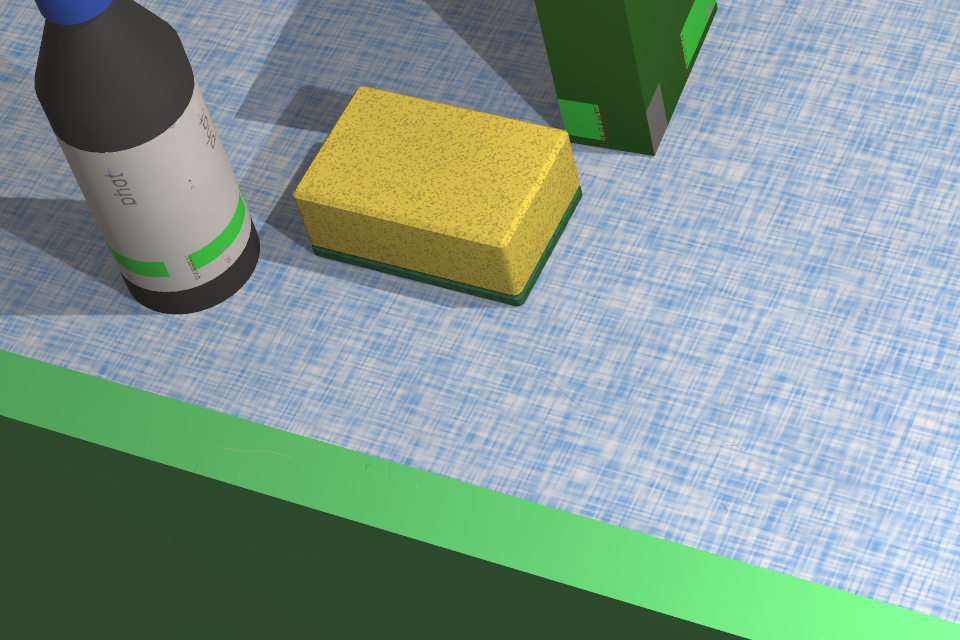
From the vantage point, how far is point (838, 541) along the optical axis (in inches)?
35.41

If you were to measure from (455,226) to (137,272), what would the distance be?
0.134m

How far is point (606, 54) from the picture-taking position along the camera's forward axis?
988 mm

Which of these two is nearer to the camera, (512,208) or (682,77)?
(512,208)

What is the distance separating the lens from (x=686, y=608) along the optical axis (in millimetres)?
619

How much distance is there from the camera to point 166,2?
3.743ft

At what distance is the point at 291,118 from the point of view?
3.546ft

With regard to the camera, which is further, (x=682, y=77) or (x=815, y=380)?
(x=682, y=77)

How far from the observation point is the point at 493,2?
110.2cm

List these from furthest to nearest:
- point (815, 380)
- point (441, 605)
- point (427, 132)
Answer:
1. point (427, 132)
2. point (815, 380)
3. point (441, 605)

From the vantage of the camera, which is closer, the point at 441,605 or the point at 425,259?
the point at 441,605

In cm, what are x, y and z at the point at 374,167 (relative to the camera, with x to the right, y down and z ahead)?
(-4.2, -6.1, 99.9)

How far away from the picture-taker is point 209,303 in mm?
1021

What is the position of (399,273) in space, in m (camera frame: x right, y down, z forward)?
(-0.032, -0.019, 1.011)

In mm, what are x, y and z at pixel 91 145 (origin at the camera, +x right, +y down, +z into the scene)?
(-146, -66, 946)

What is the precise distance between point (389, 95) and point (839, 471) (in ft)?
0.807

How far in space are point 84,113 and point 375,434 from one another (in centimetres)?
16.4

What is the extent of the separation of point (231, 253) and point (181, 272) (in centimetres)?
2.2

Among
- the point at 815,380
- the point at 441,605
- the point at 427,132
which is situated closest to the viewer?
the point at 441,605

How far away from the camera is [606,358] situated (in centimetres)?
96.9

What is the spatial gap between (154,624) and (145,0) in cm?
44.5

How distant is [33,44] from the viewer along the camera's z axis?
1140 millimetres

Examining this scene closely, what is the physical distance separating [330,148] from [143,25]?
4.26 inches
